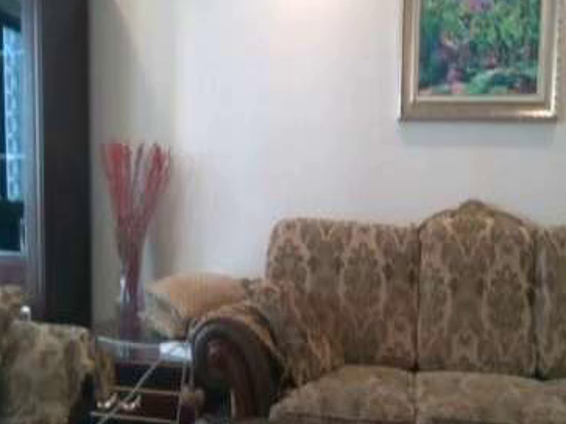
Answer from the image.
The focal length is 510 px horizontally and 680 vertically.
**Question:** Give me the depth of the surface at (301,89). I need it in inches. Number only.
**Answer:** 114.2

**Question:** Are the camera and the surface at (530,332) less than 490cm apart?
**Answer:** yes

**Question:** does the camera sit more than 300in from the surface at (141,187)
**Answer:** no

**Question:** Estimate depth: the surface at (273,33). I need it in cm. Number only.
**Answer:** 294.1

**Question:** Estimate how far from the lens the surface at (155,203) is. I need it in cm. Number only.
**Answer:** 299.3

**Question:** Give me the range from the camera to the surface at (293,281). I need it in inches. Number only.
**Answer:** 98.9

